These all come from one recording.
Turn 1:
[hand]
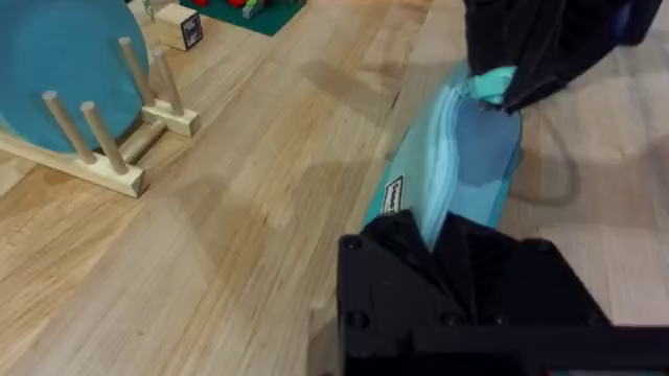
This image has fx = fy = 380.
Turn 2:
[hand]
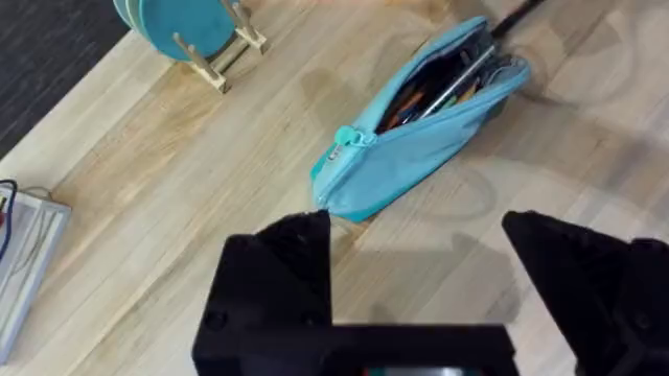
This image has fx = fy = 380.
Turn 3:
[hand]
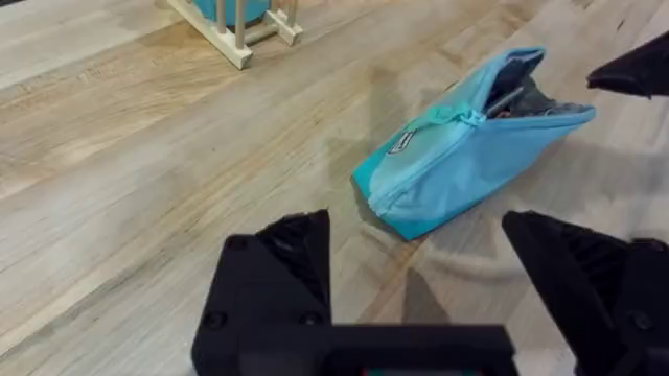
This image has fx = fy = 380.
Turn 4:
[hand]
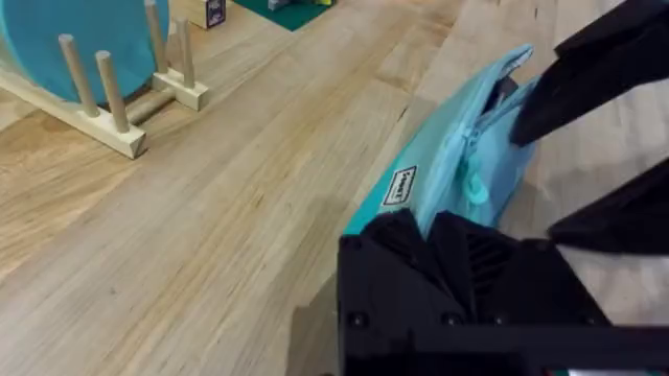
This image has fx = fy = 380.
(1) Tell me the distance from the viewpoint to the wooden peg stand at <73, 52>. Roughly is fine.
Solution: 0.22 metres or so.
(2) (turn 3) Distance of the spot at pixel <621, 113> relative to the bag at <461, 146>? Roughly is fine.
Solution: Estimated: 0.37 metres.
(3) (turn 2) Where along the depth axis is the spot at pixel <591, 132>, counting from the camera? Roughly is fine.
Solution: Its depth is about 0.38 metres.
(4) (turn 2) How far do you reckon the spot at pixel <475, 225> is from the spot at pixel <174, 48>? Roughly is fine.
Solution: Around 0.37 metres, point to point.
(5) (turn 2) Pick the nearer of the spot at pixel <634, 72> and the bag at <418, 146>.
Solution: The bag at <418, 146>, it seems.
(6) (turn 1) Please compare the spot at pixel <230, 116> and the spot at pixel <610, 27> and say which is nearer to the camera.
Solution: I'd say the spot at pixel <610, 27>.
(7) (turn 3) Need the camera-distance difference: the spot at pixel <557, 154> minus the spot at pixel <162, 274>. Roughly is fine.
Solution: Looks like 0.16 metres.
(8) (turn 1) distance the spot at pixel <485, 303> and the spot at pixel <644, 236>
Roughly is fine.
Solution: That's roughly 0.26 metres.
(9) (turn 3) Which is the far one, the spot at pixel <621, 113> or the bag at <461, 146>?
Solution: The spot at pixel <621, 113> is the more distant one.
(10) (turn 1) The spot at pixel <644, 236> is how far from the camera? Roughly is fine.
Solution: I'd estimate 0.29 metres.
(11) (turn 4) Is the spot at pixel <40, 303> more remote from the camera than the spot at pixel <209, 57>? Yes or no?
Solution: no
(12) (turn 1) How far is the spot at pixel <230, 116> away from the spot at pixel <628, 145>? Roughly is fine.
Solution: roughly 0.36 metres
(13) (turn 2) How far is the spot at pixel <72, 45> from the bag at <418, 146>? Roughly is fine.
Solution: Around 1.81 metres.
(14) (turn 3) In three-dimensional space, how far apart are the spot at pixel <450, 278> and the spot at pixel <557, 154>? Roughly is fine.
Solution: They're about 0.22 metres apart.
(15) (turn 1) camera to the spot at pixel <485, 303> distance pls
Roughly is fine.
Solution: Its depth is about 0.11 metres.
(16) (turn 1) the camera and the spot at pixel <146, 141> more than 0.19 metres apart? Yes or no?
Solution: yes
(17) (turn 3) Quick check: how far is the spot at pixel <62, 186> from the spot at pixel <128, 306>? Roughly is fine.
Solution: 0.10 metres or so.
